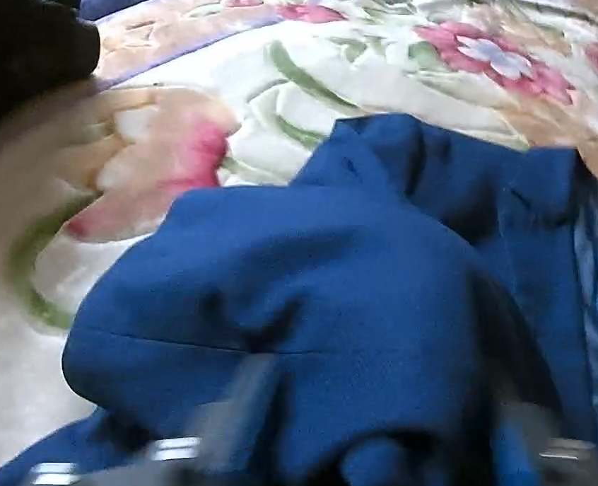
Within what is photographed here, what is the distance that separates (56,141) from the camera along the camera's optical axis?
276 mm

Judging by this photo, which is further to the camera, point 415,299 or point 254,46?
point 254,46

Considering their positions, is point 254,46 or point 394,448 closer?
point 394,448

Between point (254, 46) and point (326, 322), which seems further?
point (254, 46)

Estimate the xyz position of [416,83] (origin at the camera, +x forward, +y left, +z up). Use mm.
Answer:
(368, -103, 147)

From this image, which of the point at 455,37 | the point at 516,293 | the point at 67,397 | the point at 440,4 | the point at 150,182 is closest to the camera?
the point at 67,397

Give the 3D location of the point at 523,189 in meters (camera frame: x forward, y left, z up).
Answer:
(0.268, -0.152, 0.038)

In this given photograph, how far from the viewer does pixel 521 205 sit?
26.1cm

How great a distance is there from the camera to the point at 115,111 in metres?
0.301

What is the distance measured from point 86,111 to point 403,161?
0.242 meters

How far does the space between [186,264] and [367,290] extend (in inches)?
2.40

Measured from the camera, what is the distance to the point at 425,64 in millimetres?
398

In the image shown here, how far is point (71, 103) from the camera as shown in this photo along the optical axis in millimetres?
307

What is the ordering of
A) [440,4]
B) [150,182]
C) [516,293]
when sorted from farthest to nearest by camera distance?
[440,4] > [150,182] > [516,293]

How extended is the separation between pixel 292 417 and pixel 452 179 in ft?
0.694

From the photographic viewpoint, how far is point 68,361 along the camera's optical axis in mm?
141

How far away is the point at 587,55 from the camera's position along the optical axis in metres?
0.550

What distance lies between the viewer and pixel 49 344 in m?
0.187

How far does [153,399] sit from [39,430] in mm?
87

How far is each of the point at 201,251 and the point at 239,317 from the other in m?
0.032

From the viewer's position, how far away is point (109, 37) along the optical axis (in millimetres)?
381

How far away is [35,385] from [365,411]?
0.558ft

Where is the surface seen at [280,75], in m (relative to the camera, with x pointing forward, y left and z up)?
(0.350, 0.019, 0.141)
